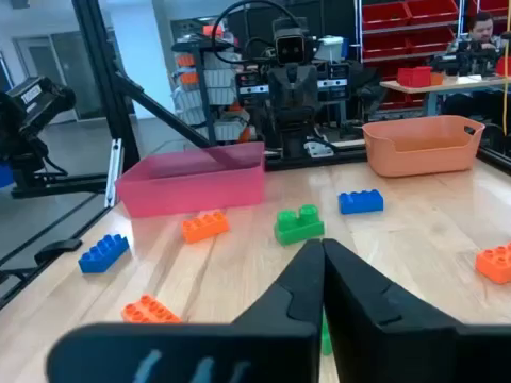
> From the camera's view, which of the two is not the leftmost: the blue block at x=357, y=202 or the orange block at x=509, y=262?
the orange block
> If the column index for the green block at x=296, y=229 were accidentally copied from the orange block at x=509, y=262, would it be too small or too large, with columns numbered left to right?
too large
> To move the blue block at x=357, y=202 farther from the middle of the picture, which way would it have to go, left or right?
right
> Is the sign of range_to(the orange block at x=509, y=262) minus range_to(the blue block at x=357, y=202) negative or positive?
negative
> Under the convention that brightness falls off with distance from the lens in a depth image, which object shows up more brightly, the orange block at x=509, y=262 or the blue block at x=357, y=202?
the orange block
